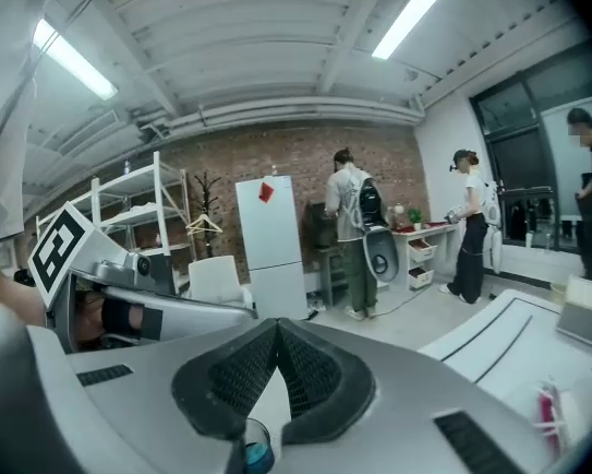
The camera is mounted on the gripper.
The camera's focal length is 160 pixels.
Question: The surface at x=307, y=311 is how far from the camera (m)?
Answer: 1.76

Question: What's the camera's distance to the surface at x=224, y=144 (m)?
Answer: 1.90

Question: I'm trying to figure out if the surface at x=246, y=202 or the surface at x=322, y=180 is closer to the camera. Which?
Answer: surface at x=246, y=202

